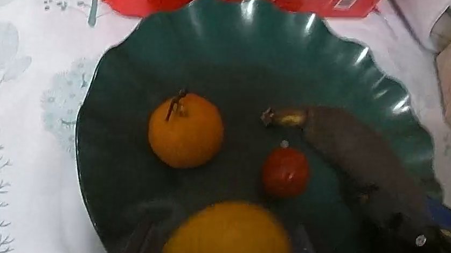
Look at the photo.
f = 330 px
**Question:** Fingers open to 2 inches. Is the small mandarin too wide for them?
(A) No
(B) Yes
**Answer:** (A) No

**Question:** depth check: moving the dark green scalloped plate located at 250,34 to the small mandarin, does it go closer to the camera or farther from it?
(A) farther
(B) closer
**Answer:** (B) closer

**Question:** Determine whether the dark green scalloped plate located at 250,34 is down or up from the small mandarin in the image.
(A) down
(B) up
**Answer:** (B) up

